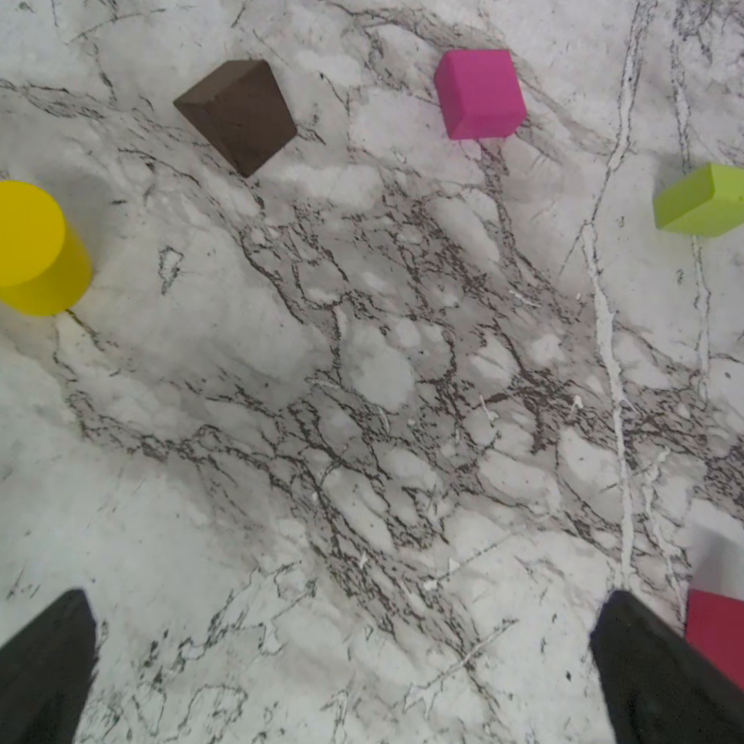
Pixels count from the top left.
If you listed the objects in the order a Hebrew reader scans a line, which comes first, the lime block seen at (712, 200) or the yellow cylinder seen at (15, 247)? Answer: The lime block
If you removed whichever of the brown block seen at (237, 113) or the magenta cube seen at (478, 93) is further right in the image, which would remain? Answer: The brown block
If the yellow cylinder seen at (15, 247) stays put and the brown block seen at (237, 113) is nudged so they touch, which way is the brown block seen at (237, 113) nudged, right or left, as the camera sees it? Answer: Left
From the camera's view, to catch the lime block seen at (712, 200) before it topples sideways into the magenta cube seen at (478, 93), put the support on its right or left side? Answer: Left
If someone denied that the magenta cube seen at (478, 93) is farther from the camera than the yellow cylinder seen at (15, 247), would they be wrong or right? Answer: Wrong
